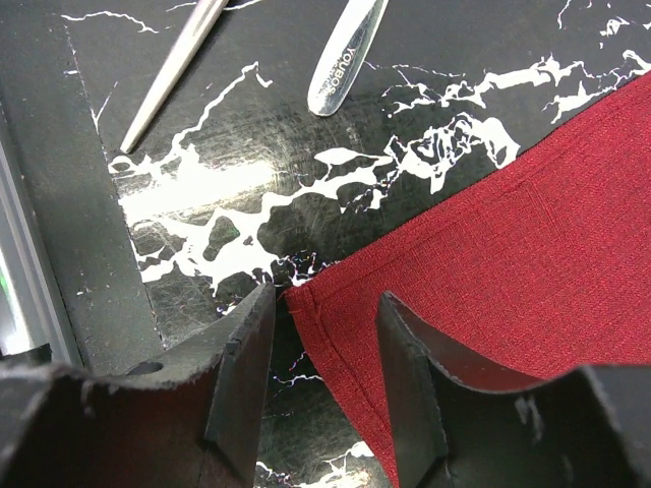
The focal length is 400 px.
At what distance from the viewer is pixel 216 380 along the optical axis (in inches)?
2.92

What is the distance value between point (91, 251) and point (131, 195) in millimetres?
33

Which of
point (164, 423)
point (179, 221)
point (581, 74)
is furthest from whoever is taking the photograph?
point (581, 74)

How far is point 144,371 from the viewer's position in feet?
0.246

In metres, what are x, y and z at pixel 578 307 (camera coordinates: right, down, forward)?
(0.107, 0.025, 0.169)

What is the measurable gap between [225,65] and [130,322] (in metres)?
0.107

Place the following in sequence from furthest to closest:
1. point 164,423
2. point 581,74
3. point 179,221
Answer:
point 581,74
point 179,221
point 164,423

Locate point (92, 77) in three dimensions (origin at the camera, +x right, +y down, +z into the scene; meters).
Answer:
(-0.087, -0.062, 0.144)

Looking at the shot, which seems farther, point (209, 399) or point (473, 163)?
point (473, 163)

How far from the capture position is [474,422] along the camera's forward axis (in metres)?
0.051

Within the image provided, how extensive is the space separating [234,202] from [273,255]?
0.025 metres

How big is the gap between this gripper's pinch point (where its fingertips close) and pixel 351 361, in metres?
0.028

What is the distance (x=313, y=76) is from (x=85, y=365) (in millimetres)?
147

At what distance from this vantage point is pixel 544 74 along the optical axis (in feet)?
0.547

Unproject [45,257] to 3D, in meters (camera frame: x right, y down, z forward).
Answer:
(-0.113, 0.004, 0.156)

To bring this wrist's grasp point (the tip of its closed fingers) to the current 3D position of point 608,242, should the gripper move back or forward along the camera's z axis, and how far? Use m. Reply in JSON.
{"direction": "forward", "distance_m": 0.022}

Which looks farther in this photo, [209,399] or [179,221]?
[179,221]

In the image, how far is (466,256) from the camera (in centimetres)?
16.3

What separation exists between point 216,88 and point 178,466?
13.1 centimetres

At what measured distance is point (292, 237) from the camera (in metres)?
0.154

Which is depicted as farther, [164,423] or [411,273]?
[411,273]

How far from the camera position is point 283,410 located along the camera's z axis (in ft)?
0.505

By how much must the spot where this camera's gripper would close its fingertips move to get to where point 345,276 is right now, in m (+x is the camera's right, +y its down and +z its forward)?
(0.008, -0.009, 0.007)

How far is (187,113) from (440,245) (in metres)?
0.111

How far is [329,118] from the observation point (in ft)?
0.510

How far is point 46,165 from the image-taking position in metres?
0.156

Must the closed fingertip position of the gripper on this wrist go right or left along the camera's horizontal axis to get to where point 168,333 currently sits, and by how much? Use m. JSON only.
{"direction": "left", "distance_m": 0.059}
